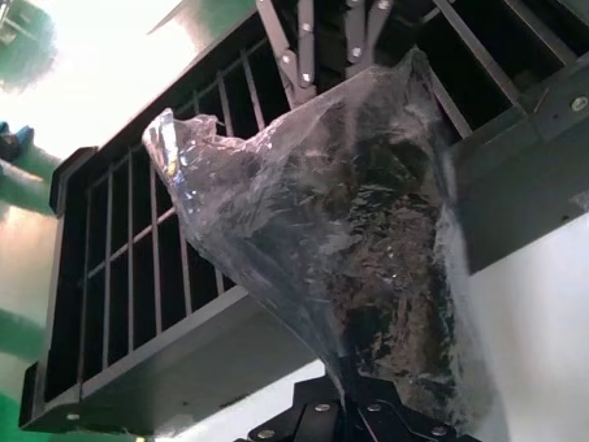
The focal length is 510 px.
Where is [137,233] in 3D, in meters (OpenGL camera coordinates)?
(-0.171, -0.013, -0.562)

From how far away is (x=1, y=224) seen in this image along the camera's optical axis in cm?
309.2

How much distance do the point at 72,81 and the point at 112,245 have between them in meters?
3.274

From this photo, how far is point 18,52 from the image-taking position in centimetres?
461.0

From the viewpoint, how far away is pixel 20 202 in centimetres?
306.3

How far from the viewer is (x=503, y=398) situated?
1.284 feet

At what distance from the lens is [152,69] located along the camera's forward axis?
273.1 cm

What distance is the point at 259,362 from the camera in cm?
47.7

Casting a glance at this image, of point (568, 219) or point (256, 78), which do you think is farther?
point (256, 78)

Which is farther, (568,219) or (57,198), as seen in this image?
(57,198)

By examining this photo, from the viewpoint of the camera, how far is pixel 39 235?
8.908ft

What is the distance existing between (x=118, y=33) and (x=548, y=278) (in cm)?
341.9

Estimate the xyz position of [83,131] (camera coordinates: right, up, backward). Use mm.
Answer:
(-1217, 516, -2936)

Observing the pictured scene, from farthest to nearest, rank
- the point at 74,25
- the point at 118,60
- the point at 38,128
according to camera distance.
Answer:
the point at 74,25, the point at 38,128, the point at 118,60

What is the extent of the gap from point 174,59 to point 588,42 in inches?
100.95

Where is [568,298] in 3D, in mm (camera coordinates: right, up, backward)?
(211, -59, -390)

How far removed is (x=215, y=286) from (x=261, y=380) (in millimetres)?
112

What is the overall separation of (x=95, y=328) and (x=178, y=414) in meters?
0.125

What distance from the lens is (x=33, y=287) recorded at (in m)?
2.516

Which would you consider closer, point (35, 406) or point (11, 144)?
point (35, 406)

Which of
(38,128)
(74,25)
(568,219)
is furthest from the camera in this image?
(74,25)

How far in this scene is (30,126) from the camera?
11.503ft

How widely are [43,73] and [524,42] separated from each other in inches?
166.46
